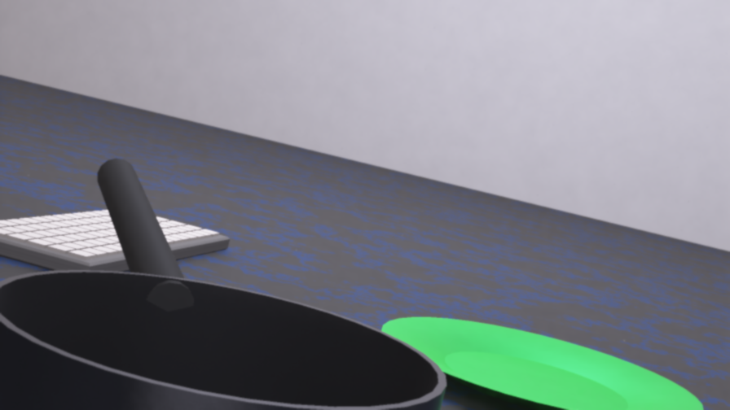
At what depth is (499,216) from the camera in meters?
2.32

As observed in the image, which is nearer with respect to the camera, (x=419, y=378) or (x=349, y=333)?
(x=419, y=378)

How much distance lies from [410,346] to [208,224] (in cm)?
89.8

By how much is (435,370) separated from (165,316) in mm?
133

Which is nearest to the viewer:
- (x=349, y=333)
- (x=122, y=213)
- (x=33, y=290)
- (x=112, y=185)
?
(x=33, y=290)

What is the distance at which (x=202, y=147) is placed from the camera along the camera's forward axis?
7.980ft

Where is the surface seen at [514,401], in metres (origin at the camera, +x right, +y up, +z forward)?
(0.105, -0.138, 0.785)

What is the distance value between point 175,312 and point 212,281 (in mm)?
505

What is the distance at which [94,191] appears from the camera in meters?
1.39

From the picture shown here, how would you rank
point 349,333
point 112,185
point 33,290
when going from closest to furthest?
1. point 33,290
2. point 349,333
3. point 112,185

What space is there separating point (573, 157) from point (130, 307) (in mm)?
2529

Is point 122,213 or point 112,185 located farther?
point 112,185

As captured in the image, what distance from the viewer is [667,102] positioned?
2.83 metres

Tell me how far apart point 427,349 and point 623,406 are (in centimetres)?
15.3

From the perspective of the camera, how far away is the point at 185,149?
7.534 ft

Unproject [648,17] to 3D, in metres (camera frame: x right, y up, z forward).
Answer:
(0.723, 0.478, 2.847)

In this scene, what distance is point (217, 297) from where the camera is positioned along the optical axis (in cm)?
49.6

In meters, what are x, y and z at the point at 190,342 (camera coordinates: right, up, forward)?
(-0.077, -0.061, 0.496)

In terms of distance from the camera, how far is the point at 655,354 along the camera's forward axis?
43.82 inches

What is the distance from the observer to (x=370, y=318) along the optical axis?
3.220 feet

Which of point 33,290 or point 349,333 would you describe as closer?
point 33,290

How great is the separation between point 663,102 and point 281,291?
6.671ft

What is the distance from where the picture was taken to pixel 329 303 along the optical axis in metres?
1.01
